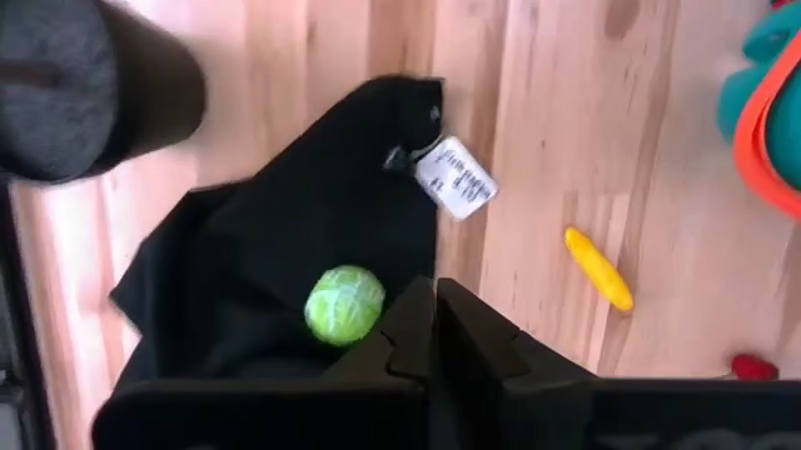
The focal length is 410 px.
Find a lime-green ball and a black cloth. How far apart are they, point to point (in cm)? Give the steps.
Lime-green ball: pixel (344, 304), depth ≈ 26.6 cm
Black cloth: pixel (288, 250), depth ≈ 29.7 cm
Gap in the image plane ≈ 5.7 cm
Depth gap = 29.7 - 26.6 = 3.1 cm
Straight-line distance = √(gap in the image plane² + depth gap²) = √(5.7² + 3.1²) = 6.5 cm
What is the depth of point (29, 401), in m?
0.386
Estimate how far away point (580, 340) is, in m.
0.285
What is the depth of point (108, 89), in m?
0.219
